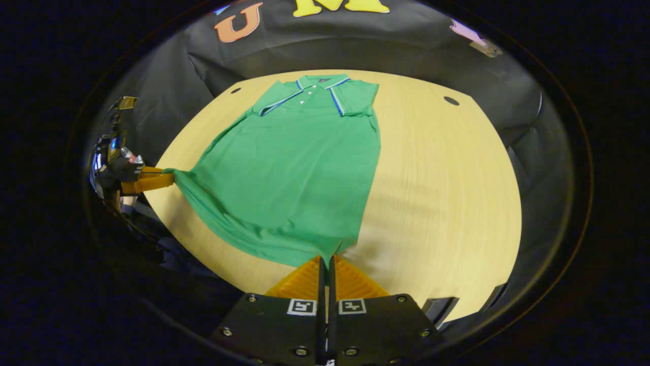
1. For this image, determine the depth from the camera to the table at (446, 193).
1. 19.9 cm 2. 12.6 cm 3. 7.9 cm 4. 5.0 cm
1
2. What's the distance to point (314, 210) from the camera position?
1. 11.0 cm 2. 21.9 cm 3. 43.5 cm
2
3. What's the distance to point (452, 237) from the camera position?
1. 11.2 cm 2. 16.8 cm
2
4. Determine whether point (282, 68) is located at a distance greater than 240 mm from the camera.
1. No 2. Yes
2
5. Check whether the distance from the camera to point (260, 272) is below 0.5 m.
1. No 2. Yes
2
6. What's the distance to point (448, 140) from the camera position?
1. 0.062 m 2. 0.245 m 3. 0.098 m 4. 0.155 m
2
